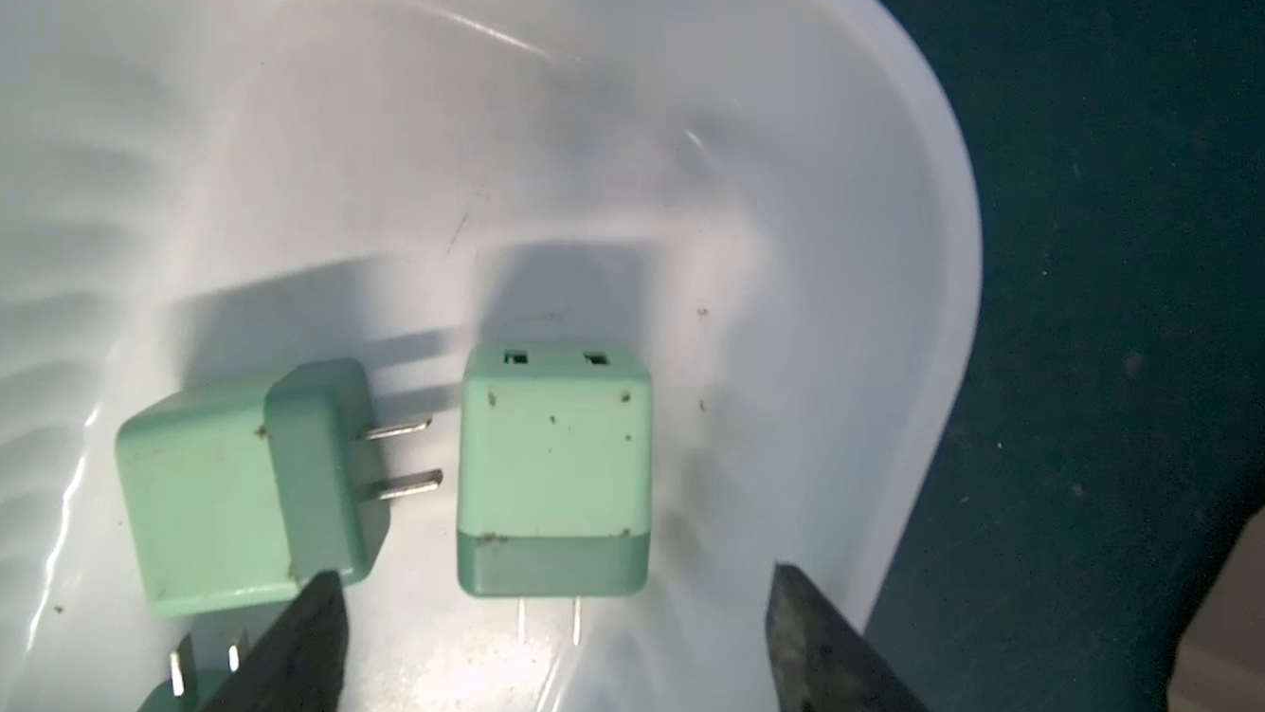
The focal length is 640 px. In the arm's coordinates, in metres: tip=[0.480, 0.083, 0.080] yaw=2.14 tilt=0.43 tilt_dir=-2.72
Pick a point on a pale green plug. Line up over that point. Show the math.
Pale green plug: at (554, 483)
Spot straight below the gripper: (556, 520)
Error right in the picture ≈ 0.000 m
Error up in the picture ≈ 0.007 m
Picture right, in the arm's axes = (cos(yaw), sin(yaw)) = (cos(2.14), sin(2.14)) = (-0.539, 0.842)
Picture up, in the arm's axes = (-sin(yaw), cos(yaw)) = (-0.842, -0.539)
Move = error right × picture right + error up × picture up = 0.000 × (-0.539, 0.842) + 0.007 × (-0.842, -0.539) = (-0.006, -0.004) m
Goal = tip + move = (0.480, 0.083) + (-0.006, -0.004) = (0.474, 0.079) m
Distance to move = √((-0.006)² + (-0.004)²) = 0.007 m
Lined up before the move (within 0.02 m)? 0.007 < 0.02, so yes
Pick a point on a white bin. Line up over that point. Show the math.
White bin: at (301, 64)
Spot straight below the gripper: (556, 520)
Error right in the picture ≈ -0.059 m
Error up in the picture ≈ 0.093 m
Picture right, in the arm's axes = (cos(yaw), sin(yaw)) = (cos(2.14), sin(2.14)) = (-0.539, 0.842)
Picture up, in the arm's axes = (-sin(yaw), cos(yaw)) = (-0.842, -0.539)
Move = error right × picture right + error up × picture up = -0.059 × (-0.539, 0.842) + 0.093 × (-0.842, -0.539) = (-0.047, -0.100) m
Goal = tip + move = (0.480, 0.083) + (-0.047, -0.100) = (0.433, -0.017) m
Distance to move = √((-0.047)² + (-0.100)²) = 0.110 m
Lined up before the move (within 0.02 m)? 0.110 ≥ 0.02, so no
